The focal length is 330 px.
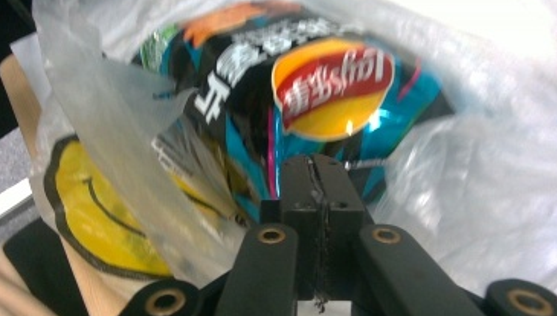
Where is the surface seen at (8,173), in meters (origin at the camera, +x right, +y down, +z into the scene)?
(-0.965, 0.055, 1.180)

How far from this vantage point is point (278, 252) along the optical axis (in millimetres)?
64

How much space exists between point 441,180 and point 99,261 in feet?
0.688

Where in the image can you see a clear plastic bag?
(508,170)

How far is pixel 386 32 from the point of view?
285 millimetres

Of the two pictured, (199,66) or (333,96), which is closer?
(333,96)

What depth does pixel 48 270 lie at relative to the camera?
29.1 centimetres

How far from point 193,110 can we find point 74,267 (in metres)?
0.143

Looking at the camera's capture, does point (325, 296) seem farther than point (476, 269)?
No

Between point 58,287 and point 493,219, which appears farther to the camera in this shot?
point 58,287

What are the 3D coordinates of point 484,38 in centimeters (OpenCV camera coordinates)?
(16.2, -9.4, 26.0)

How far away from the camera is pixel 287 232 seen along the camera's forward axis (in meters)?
0.070

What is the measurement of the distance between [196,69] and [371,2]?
214 millimetres

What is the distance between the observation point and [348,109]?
144mm

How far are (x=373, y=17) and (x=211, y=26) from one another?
0.175 metres

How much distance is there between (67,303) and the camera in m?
0.267

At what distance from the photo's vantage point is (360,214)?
7.5 centimetres

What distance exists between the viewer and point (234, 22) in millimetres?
187
